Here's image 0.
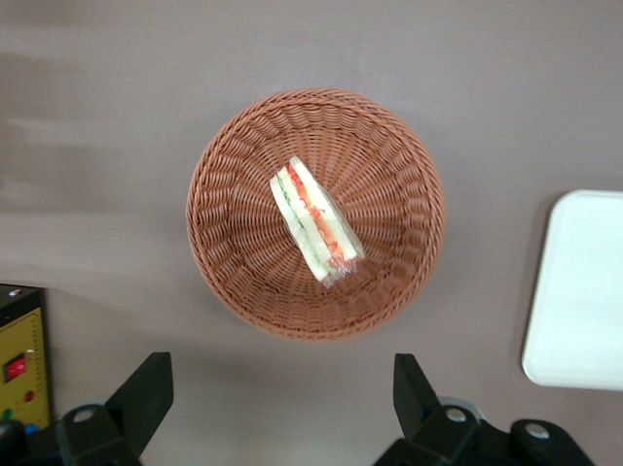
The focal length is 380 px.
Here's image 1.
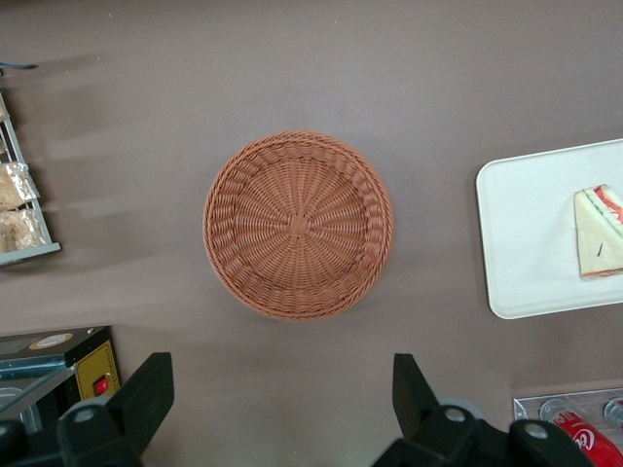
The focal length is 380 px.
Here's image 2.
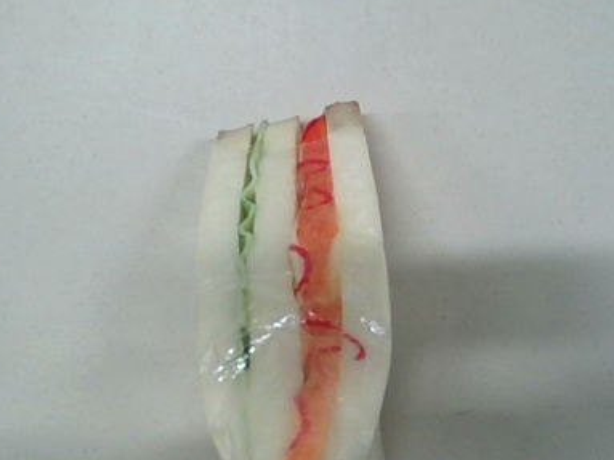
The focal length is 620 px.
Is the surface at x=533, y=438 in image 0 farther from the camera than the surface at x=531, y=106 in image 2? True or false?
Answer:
false
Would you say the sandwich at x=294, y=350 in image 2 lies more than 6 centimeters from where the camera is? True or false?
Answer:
true
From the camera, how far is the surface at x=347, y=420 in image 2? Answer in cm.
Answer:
13.0 centimeters
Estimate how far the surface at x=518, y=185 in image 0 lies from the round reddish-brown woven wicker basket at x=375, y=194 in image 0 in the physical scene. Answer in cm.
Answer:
18.0 centimeters
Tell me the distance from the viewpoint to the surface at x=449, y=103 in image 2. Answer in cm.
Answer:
20.9 centimeters
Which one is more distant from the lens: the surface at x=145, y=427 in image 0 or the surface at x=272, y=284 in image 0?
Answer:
the surface at x=272, y=284 in image 0
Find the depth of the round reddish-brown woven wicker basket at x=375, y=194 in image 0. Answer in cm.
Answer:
46.0 centimeters
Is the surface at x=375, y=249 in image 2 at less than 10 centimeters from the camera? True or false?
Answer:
false
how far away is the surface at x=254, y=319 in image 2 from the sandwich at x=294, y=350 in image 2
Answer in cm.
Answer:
1.3 centimeters
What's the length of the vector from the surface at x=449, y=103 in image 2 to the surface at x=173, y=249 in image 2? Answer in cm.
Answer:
10.6 centimeters
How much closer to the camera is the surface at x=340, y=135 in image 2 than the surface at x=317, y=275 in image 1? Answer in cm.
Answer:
44.4 centimeters
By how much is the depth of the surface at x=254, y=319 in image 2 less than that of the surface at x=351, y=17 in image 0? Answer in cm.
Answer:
28.8 centimeters
